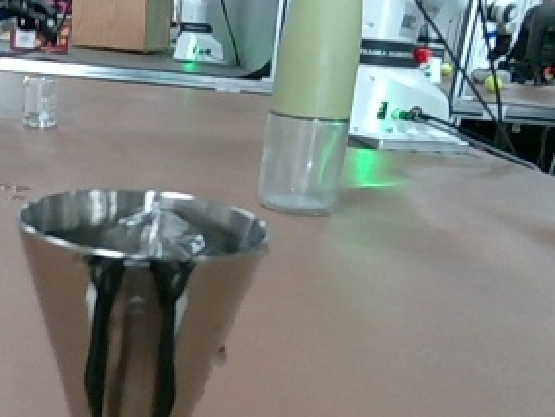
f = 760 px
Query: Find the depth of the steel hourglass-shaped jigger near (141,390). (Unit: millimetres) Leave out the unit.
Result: 124
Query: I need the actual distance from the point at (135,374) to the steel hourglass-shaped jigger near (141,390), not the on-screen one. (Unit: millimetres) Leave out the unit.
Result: 4
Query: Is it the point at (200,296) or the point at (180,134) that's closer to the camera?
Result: point at (200,296)
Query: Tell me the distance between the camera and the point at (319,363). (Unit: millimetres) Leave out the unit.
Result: 369
